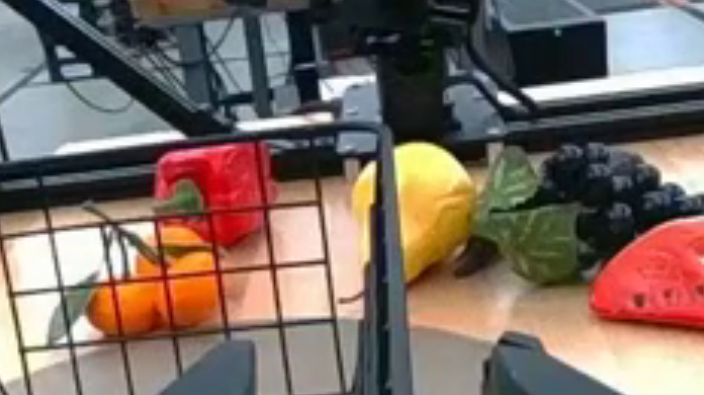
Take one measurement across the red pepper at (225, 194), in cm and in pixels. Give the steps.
Physical size ≈ 8.1 cm
Opposite edges: (159, 200), (274, 191)
Size in the image = sqrt((274 - 159)^2 + (200 - 191)^2) = 115 px
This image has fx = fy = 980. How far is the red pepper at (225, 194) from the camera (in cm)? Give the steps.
Distance = focal length * physical size / size in the image = 980 * 8.1 / 115 = 69.0 cm
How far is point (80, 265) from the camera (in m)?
0.662
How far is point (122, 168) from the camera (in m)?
0.813
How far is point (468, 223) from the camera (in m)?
0.584
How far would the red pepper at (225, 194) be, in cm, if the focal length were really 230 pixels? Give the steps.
Distance = focal length * physical size / size in the image = 230 * 8.1 / 115 = 16.2 cm
